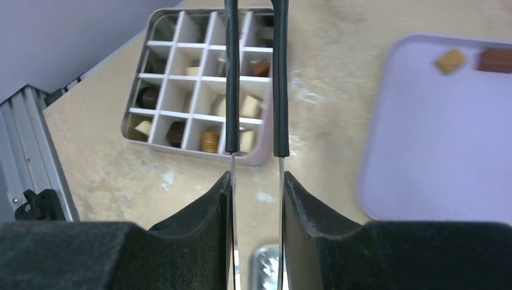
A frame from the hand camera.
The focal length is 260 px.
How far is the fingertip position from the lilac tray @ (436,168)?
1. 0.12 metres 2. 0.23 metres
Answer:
2. 0.23 metres
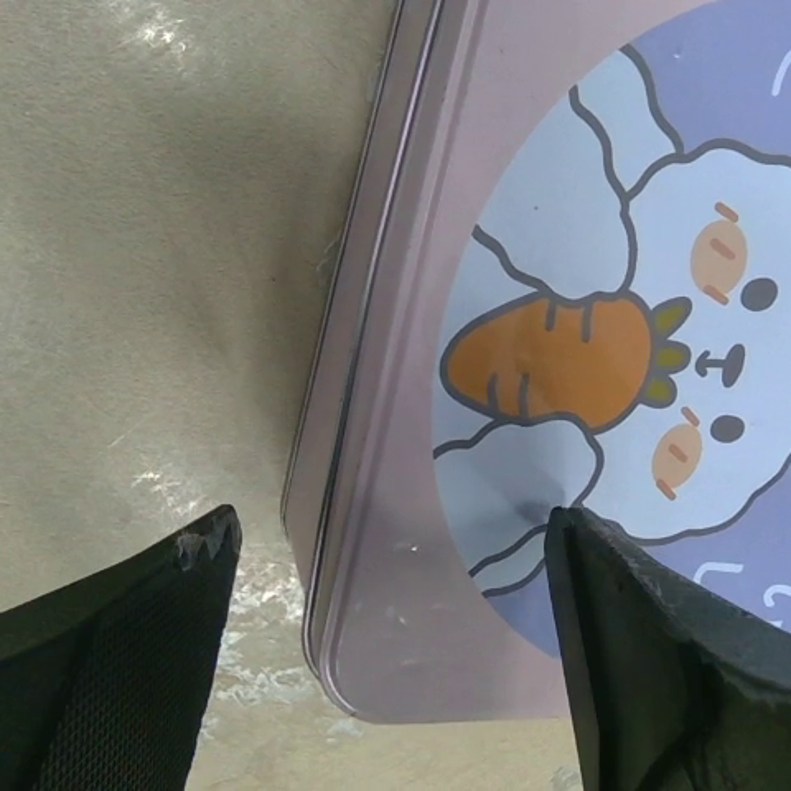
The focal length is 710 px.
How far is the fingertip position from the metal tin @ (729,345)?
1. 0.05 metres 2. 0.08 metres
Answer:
2. 0.08 metres
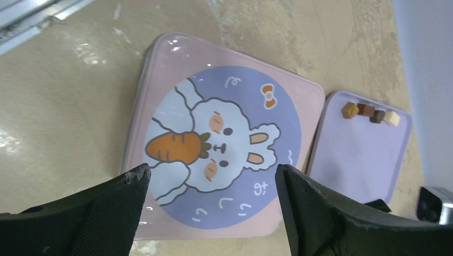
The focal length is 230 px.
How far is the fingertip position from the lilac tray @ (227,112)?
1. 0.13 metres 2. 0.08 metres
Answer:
2. 0.08 metres
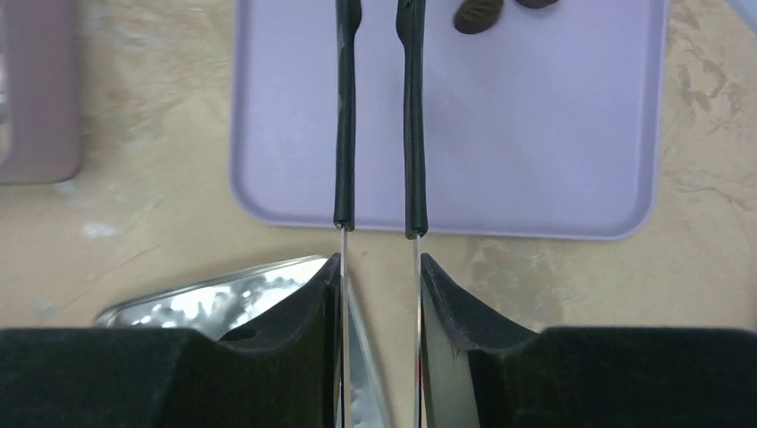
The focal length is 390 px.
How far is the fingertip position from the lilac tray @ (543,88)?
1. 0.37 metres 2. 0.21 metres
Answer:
2. 0.21 metres
